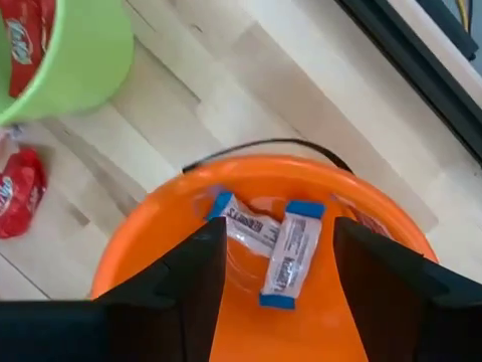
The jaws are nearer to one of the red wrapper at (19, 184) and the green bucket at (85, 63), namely the green bucket.
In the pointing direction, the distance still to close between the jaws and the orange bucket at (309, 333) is 3.5 inches.
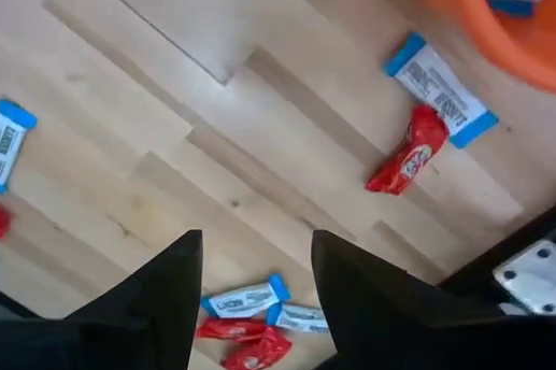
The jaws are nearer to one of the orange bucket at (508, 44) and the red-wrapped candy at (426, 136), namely the orange bucket.
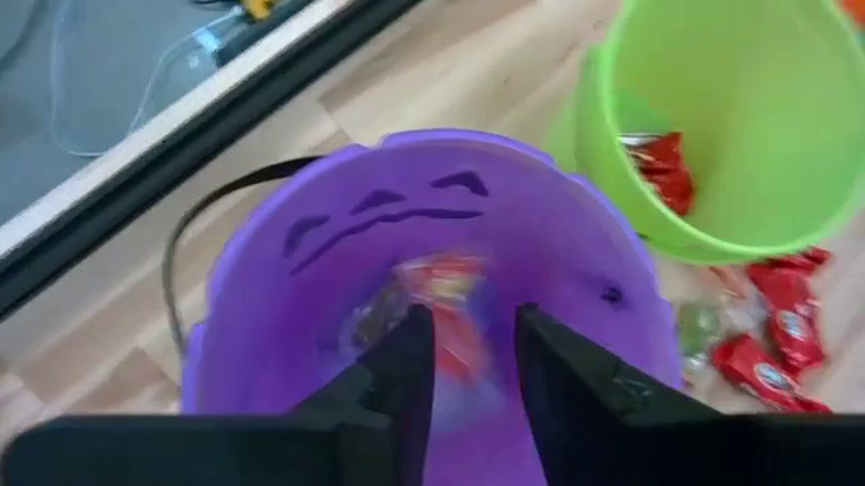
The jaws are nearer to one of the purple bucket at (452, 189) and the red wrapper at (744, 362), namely the purple bucket.
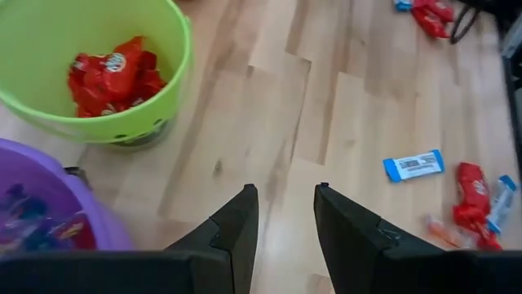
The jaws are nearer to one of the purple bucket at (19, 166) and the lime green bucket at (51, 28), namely the purple bucket.
